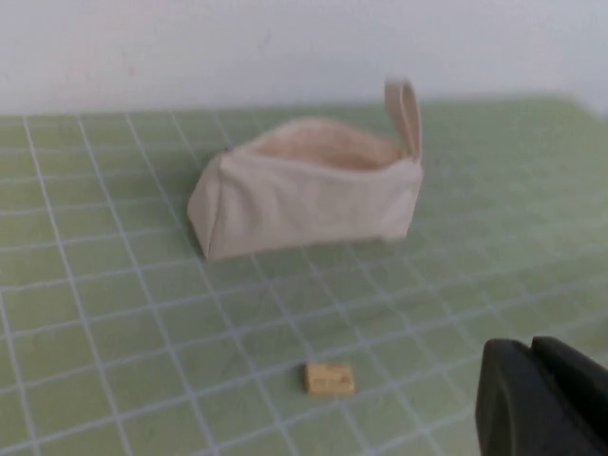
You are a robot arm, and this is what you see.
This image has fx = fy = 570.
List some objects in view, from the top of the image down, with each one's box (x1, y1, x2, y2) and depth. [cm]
- beige fabric pouch: [187, 82, 423, 260], 43.4 cm
- small wooden block: [306, 364, 354, 394], 40.5 cm

